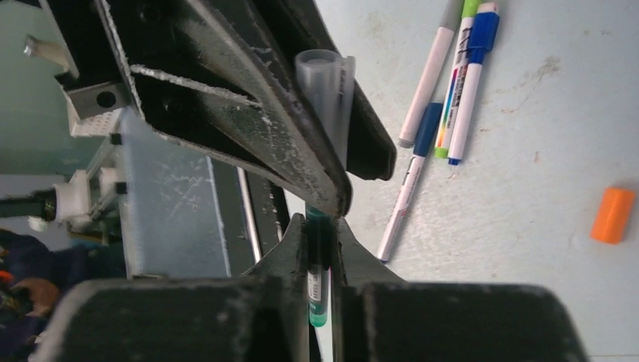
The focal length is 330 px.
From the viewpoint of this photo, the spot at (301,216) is 136 mm away.
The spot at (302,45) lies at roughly 92 mm from the camera.
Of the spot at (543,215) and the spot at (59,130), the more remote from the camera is the spot at (59,130).
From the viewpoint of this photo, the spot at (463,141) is 230 mm away.
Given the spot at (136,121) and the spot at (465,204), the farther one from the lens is the spot at (136,121).
